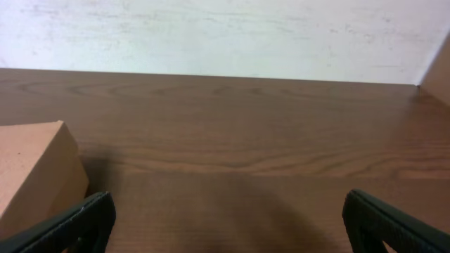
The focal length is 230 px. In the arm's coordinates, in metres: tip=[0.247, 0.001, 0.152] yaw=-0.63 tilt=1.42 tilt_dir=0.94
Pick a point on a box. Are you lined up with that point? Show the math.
Box: pixel (43, 172)
Spot straight below the gripper: below the image
Error right in the image ≈ -0.161 m
Error up in the image ≈ 0.085 m
Image right, in the arm's axes = (cos(yaw), sin(yaw)) = (cos(-0.63), sin(-0.63)) = (0.808, -0.589)
Image up, in the arm's axes = (-sin(yaw), cos(yaw)) = (0.589, 0.808)
Move = error right · image right + error up · image up = -0.161 · (0.808, -0.589) + 0.085 · (0.589, 0.808) = (-0.080, 0.164) m
New position = tip + move = (0.247, 0.001) + (-0.080, 0.164) = (0.167, 0.165) m
Distance to move = √((-0.080)² + 0.164²) = 0.182 m
Lined up (within 0.02 m)? 0.182 ≥ 0.02, so no
